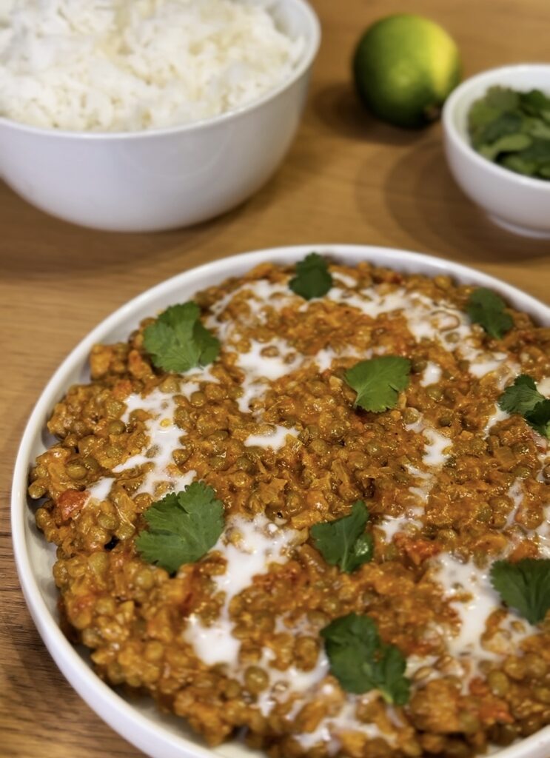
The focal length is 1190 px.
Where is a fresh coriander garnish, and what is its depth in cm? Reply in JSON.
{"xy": [365, 659], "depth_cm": 37.2}
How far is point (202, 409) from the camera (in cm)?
42.7
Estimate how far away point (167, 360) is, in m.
0.442
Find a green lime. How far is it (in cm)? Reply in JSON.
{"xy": [406, 69], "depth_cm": 55.3}
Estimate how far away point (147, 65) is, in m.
0.504
